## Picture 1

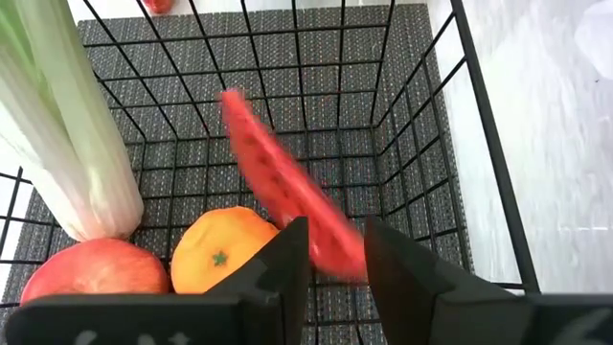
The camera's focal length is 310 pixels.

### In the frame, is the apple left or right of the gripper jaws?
left

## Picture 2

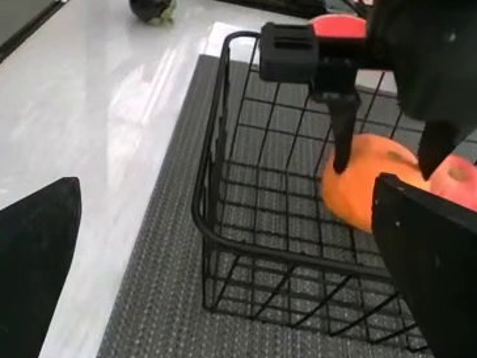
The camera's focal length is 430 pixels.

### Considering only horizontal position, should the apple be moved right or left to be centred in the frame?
left

